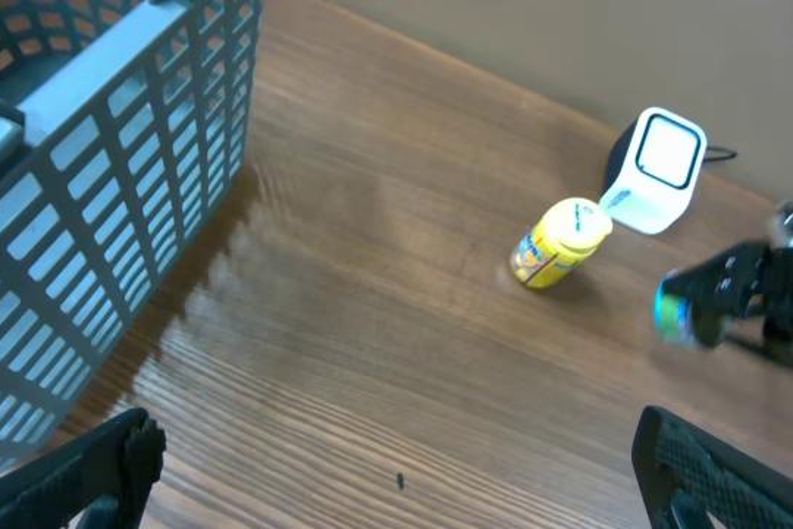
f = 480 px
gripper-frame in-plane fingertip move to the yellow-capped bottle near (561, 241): Right: 0.149 meters; down: 0.098 meters.
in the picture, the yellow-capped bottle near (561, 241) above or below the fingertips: Above.
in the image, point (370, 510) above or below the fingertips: Below.
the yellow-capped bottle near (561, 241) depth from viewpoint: 0.431 meters.
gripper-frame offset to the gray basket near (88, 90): Left: 0.116 meters; up: 0.053 meters; forward: 0.119 meters.
